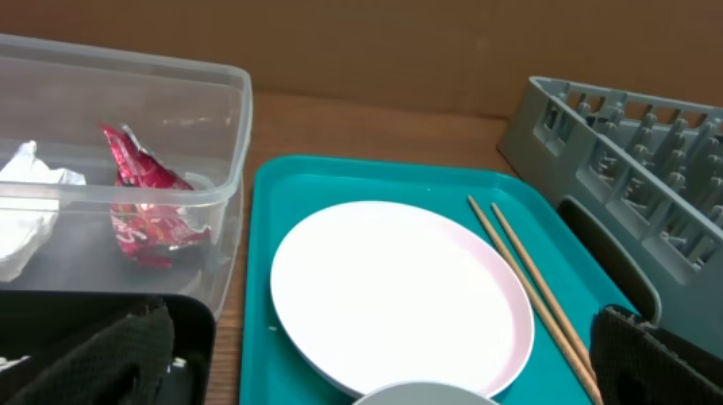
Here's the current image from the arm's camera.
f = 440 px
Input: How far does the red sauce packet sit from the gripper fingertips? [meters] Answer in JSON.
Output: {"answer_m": 0.172}
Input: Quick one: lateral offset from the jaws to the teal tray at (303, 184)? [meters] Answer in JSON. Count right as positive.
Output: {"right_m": -0.077}
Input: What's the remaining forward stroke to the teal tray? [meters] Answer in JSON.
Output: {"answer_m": 0.301}
